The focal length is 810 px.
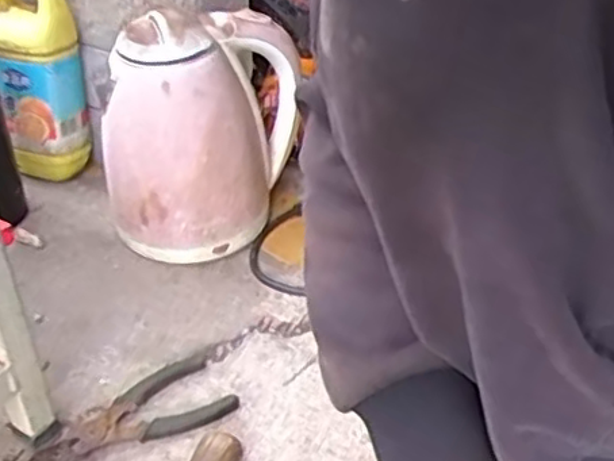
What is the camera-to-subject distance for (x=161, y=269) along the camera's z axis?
0.793m

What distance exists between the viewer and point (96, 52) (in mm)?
872

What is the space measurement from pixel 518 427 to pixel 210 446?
33.9cm

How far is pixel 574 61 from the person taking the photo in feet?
0.660

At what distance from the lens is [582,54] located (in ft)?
0.658

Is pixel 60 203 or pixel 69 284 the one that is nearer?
pixel 69 284

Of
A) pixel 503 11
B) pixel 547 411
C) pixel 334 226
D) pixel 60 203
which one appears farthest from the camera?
pixel 60 203

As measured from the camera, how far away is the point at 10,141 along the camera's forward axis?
2.772ft

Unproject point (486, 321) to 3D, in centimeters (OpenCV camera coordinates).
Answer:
(5.9, 3.0, 26.8)

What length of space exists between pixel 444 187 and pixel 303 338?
494mm

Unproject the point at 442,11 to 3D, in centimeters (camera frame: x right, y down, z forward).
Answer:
(3.5, -5.6, 20.8)

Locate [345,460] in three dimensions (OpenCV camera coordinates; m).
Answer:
(0.029, 0.175, 0.613)

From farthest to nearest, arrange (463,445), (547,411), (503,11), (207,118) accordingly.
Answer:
(207,118) > (463,445) > (547,411) > (503,11)

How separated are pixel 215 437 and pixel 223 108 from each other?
0.984 feet

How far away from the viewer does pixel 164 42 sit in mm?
711

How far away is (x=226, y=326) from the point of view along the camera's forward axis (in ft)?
2.385

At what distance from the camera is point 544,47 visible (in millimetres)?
201

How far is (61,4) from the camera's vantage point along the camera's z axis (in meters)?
0.857

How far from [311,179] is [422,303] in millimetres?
128

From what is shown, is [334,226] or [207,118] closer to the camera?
[334,226]

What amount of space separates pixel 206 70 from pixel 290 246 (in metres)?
0.199

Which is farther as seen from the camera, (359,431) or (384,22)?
(359,431)

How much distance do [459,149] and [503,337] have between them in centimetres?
7.5
